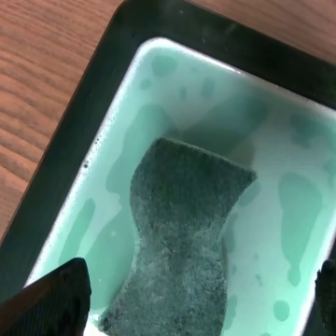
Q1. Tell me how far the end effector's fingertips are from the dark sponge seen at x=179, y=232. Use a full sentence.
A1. The distance from the fingertips to the dark sponge seen at x=179, y=232 is 7.1 cm.

